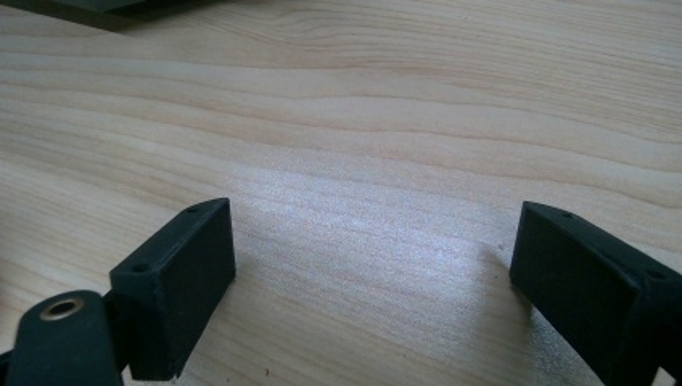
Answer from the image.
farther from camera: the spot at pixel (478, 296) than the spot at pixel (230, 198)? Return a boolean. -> false
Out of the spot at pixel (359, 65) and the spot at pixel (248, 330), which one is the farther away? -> the spot at pixel (359, 65)
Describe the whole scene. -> A camera looks down past a pair of open gripper fingers at a pale surface with wavy grain. Nothing sits between the fingers, and a soft patch of light reflects off the middle of the surface. Part of a dark, flat-looking object shows at the upper left.
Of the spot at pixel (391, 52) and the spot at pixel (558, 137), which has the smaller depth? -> the spot at pixel (558, 137)
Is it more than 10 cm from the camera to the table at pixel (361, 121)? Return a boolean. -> true
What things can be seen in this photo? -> A wood-grain surface, two black gripper fingers and part of a dark object at the top left edge.
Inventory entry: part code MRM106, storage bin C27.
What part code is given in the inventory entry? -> MRM106
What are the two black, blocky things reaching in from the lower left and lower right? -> Gripper fingers
